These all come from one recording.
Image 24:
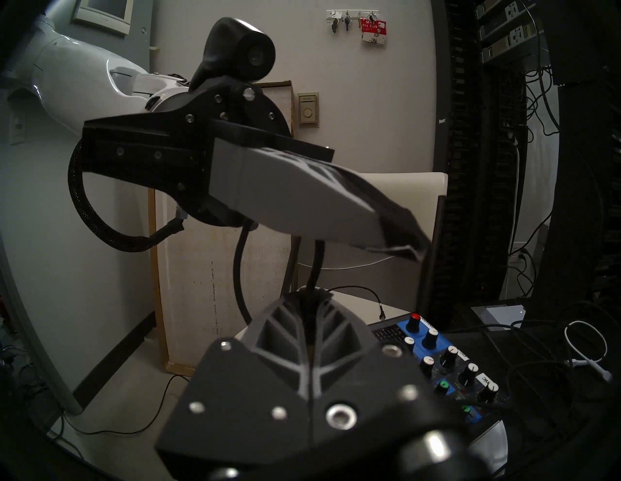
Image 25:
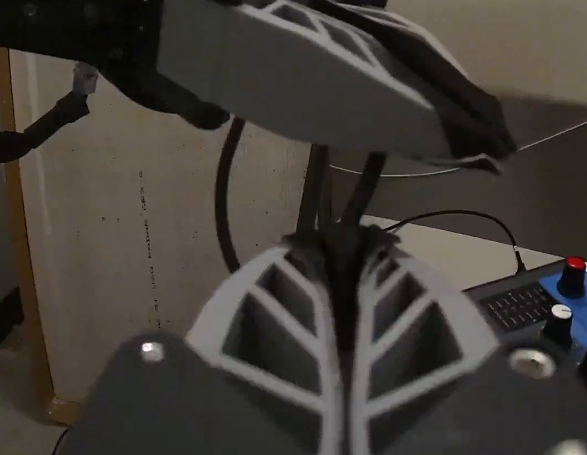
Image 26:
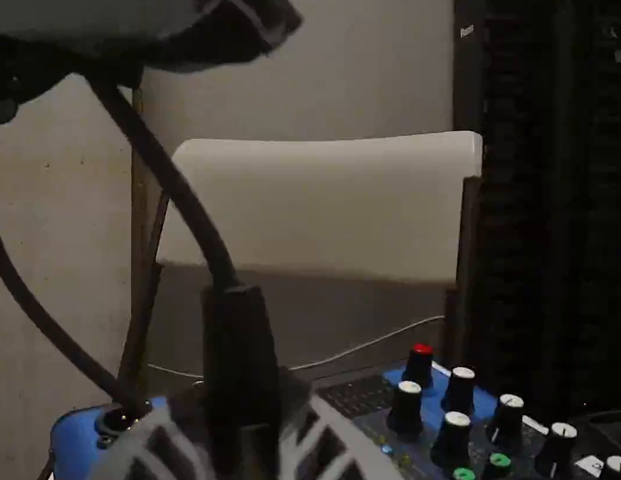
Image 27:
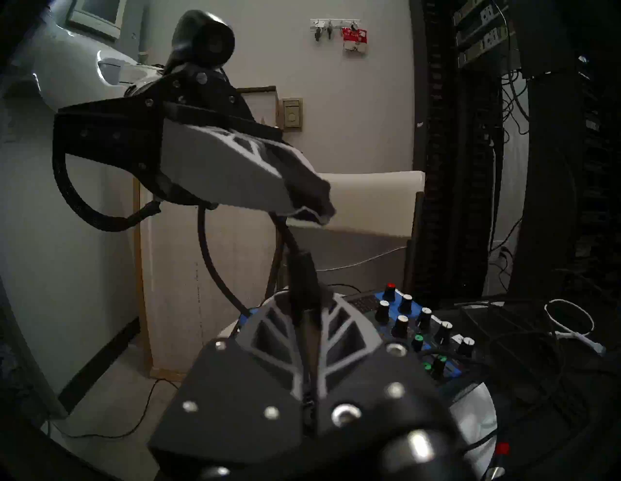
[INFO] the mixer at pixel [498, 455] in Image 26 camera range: 20.2 centimetres
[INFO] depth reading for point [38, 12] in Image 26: 8.0 centimetres
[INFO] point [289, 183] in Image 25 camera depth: 99.7 centimetres
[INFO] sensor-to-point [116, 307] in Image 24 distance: 98.8 centimetres
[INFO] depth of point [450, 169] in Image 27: 91.0 centimetres
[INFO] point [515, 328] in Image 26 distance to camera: 107.7 centimetres
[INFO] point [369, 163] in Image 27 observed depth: 103.3 centimetres
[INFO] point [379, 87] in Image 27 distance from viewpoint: 95.1 centimetres
